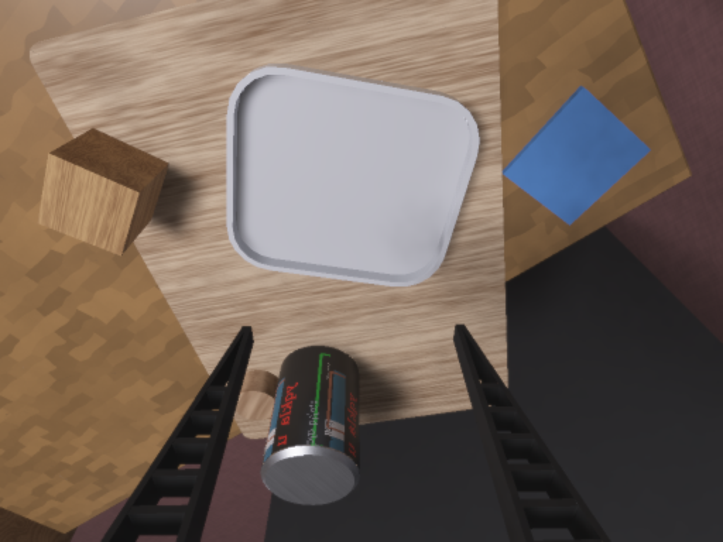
[request] Estimate how far from the lens the cube at (x=100, y=191) is.
[reply] It's about 25.9 cm away.
[request] The tile at (x=575, y=157) vs the cylinder at (x=257, y=395), which is nearer the lens?
[reply] The nearer one is the tile.
[request] For the log: distance between the can at (x=314, y=428) and the spot at (x=336, y=541)?
[reply] Around 54.8 cm.
[request] For this image, determine the depth of the spot at (x=336, y=541).
[reply] Its depth is about 74.6 cm.
[request] Report the depth value at the can at (x=314, y=428).
[reply] That's 32.0 cm.
[request] Would you say the spot at (x=205, y=41) or the tray at (x=345, y=174) is farther from the camera?
[reply] That's the tray at (x=345, y=174).
